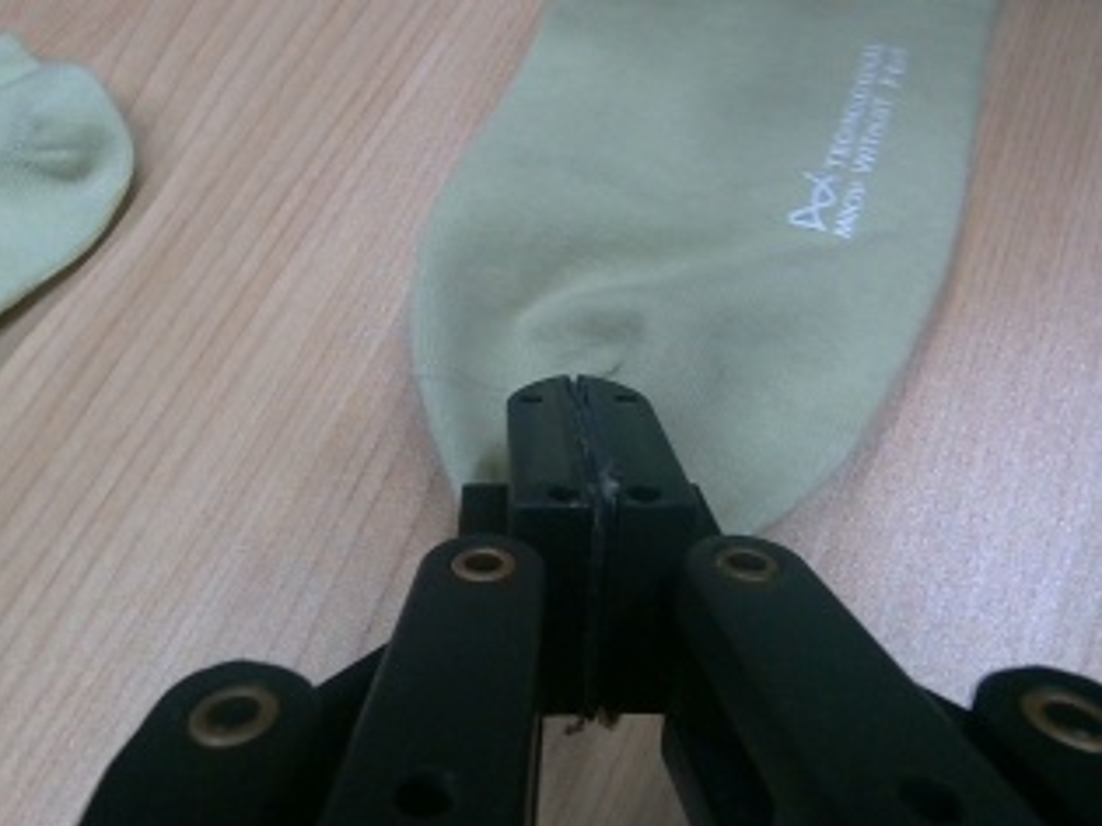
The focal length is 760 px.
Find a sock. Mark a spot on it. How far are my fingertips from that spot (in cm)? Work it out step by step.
Where the fingertips would meet: pixel (565, 471), depth ≈ 11.4 cm
Sock: pixel (694, 225), depth ≈ 11.2 cm
Ahead = object depth − fingertip depth = 11.2 − 11.4 = -0.2 cm
Right of the fingertips ≈ 1.9 cm
Down from the fingertips ≈ -3.6 cm
Distance = √(ahead² + right² + down²) = √((-0.2)² + 1.9² + (-3.6)²) = 4.1 cm
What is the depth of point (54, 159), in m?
0.152
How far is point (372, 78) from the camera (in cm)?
15.6
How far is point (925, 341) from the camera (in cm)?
11.4
